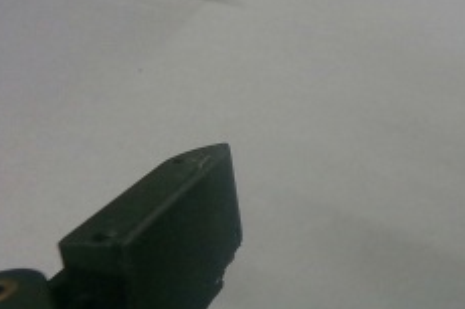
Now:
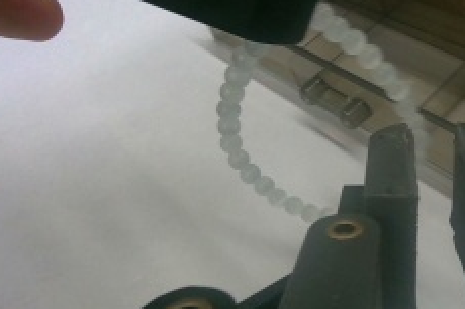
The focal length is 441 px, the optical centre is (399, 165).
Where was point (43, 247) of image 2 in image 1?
out of view
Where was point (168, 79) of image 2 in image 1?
out of view
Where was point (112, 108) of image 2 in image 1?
out of view
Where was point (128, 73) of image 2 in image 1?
out of view
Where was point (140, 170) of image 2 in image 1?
out of view
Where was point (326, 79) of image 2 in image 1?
out of view
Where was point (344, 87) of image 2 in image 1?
out of view
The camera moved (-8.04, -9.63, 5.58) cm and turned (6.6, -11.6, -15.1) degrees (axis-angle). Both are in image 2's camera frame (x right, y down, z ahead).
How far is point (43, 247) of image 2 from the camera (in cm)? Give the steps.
In image 1: out of view, so can't triangulate
Depth ≈ 17.4 cm
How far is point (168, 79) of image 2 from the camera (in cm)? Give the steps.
In image 1: out of view, so can't triangulate
Depth ≈ 23.4 cm
